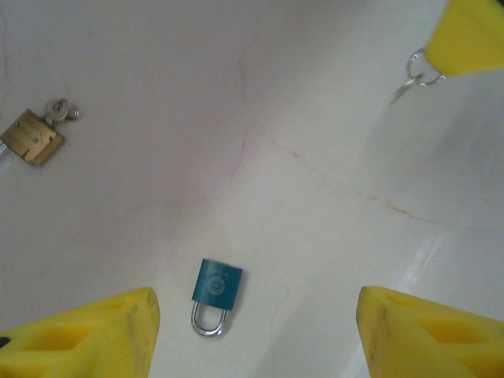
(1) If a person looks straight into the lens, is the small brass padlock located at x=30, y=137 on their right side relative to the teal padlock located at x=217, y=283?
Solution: Yes.
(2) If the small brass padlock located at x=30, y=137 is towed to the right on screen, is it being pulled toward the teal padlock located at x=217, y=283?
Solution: Yes.
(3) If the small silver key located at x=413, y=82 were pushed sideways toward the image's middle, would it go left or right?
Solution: Left.
